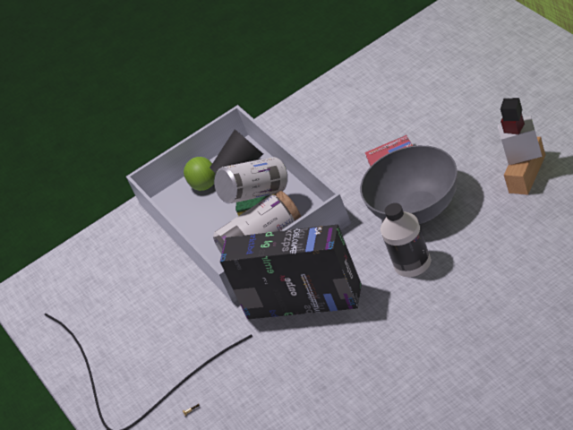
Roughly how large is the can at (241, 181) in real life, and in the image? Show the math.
Real size ≈ 13.4 cm
Opposite edges: (215, 187), (287, 173)
Size in pixels = √((287 - 215)² + (187 - 173)²) = 73 px
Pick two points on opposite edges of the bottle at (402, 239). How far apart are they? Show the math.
Real size ≈ 6.5 cm
Opposite edges: (385, 246), (422, 233)
Size in pixels = √((422 - 385)² + (246 - 233)²) = 39 px
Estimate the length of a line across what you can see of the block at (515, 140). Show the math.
Real size ≈ 5.6 cm
Opposite edges: (503, 144), (535, 136)
Size in pixels = √((535 - 503)² + (144 - 136)²) = 33 px
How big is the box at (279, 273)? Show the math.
Real size ≈ 21.4 cm
Opposite edges: (229, 280), (354, 265)
Size in pixels = √((354 - 229)² + (280 - 265)²) = 126 px
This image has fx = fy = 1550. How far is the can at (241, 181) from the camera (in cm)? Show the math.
Distance from the camera = focal length · real size / size in pixels = 1550 · 13.4 / 73 = 284.5 cm
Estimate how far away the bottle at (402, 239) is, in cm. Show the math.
Distance from the camera = focal length · real size / size in pixels = 1550 · 6.5 / 39 = 258.3 cm
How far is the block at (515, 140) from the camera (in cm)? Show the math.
Distance from the camera = focal length · real size / size in pixels = 1550 · 5.6 / 33 = 263.0 cm
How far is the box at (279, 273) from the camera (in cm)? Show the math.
Distance from the camera = focal length · real size / size in pixels = 1550 · 21.4 / 126 = 263.3 cm
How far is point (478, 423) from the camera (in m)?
2.387
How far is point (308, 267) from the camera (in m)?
2.585
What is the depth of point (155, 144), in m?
4.365
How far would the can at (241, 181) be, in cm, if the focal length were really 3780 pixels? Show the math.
Distance from the camera = focal length · real size / size in pixels = 3780 · 13.4 / 73 = 693.9 cm
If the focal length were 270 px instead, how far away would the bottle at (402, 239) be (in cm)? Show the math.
Distance from the camera = focal length · real size / size in pixels = 270 · 6.5 / 39 = 45.0 cm
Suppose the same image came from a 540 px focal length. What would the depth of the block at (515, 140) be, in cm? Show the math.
Distance from the camera = focal length · real size / size in pixels = 540 · 5.6 / 33 = 91.6 cm
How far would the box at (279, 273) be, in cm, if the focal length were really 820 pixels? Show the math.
Distance from the camera = focal length · real size / size in pixels = 820 · 21.4 / 126 = 139.3 cm
